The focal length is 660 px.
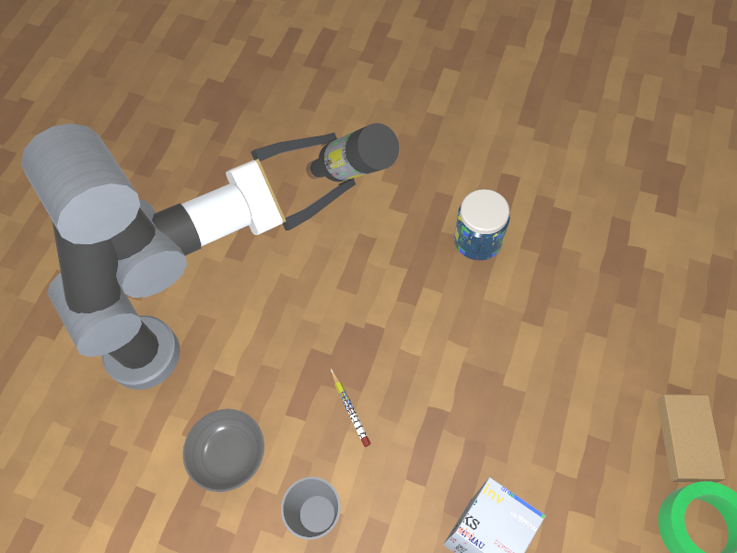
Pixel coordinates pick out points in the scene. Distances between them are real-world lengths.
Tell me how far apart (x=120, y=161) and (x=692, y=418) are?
1.039 metres

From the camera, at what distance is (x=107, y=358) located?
100.4 cm

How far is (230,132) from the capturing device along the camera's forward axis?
122.4 cm

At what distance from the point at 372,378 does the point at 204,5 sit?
2.877 ft

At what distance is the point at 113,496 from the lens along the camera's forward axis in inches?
37.40

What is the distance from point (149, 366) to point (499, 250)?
0.584m

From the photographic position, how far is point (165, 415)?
998 millimetres

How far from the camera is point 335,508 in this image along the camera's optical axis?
89.5 centimetres

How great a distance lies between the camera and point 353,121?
1224 mm

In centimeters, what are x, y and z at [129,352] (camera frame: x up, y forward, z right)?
(-10.9, 93.9, -34.1)

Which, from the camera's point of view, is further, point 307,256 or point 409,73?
point 409,73

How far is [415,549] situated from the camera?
0.904m

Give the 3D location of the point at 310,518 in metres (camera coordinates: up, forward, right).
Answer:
(-0.339, 0.923, -0.081)

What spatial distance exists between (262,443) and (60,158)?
19.18 inches

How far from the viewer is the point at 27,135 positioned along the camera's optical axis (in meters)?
1.240

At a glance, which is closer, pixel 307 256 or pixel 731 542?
pixel 731 542

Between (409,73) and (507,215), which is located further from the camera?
(409,73)
